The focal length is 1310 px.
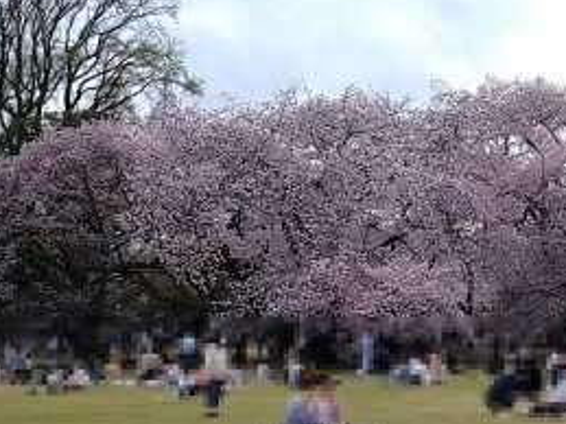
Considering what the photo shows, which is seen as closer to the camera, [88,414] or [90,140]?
[88,414]

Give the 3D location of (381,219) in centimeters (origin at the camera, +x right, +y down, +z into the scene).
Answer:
(346, 28, 4623)

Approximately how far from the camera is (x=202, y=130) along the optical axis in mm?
46873

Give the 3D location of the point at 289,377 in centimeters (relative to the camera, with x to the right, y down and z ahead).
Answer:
(18, 384, 3098)

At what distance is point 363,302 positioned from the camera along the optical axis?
4157 centimetres

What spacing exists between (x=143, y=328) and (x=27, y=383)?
12759mm

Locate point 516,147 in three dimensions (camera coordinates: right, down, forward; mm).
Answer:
(9012, -2470, 50002)

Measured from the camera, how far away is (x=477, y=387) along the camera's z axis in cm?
2975

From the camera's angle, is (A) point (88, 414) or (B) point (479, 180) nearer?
(A) point (88, 414)

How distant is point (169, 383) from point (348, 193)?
15.5 meters

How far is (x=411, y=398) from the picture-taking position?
26.0 metres

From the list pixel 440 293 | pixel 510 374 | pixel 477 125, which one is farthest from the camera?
pixel 477 125

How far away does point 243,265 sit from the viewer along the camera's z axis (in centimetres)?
4628

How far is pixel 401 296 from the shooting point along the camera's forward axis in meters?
41.3

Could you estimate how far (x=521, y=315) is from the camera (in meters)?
44.5

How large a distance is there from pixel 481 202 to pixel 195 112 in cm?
1110

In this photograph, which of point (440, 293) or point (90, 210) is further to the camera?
point (90, 210)

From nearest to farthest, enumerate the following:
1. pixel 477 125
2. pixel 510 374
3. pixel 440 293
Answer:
1. pixel 510 374
2. pixel 440 293
3. pixel 477 125

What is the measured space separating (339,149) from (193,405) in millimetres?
23031

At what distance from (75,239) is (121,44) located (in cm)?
852

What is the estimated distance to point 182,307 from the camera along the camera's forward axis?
157 ft

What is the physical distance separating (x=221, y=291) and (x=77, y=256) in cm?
605

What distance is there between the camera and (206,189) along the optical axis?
4510 centimetres
